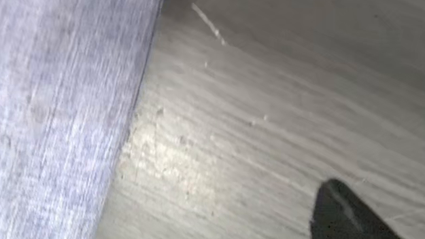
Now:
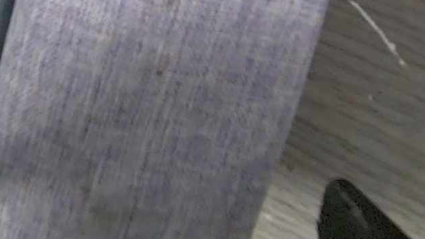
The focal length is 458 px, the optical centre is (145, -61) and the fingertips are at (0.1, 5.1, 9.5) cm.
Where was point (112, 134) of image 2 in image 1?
[43, 66]
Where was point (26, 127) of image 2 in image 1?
out of view
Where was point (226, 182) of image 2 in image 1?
[106, 96]
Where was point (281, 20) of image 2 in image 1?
[134, 4]
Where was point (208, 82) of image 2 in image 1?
[96, 38]
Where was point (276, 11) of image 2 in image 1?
[131, 0]
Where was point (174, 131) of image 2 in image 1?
[77, 65]
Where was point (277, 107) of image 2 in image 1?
[134, 53]
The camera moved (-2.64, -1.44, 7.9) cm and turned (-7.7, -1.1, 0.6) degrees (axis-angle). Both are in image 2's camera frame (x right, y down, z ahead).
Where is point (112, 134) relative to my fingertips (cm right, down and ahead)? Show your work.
In image 1: (43, 66)
Lens distortion: small
With the camera's turn undone = (43, 66) rotated by (7.7, 1.1, -0.6) degrees = (56, 2)
Shift in y = 2 − 134 = -132 px
Pixels from centre = 2 − (-61) = 63 px
Depth = (focal length × move down − pixels from centre × move ahead) / shift = (458 × (-1.44) − 63 × 7.9) / (-132) = (-659.52 − 497.7) / (-132) = -1157.22 / (-132) = 8.8 cm
Right of the camera ≈ -0.6 cm
Down from the camera ≈ 3.5 cm
From the fingertips = (right, down, depth) − fingertips = (-0.6, 3.5, 8.8) − (0.1, 5.1, 9.5) = (-0.7, -1.6, -0.7) cm
Between the fingers? maybe
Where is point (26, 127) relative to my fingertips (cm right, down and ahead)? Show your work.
In image 1: out of view, so can't triangulate
Estimated depth ≈ 9.0 cm
Right of the camera ≈ -2.3 cm
Down from the camera ≈ 3.4 cm
From the fingertips = (right, down, depth) − fingertips = (-2.3, 3.4, 9.0) − (0.1, 5.1, 9.5) = (-2.4, -1.7, -0.5) cm
Between the fingers? maybe
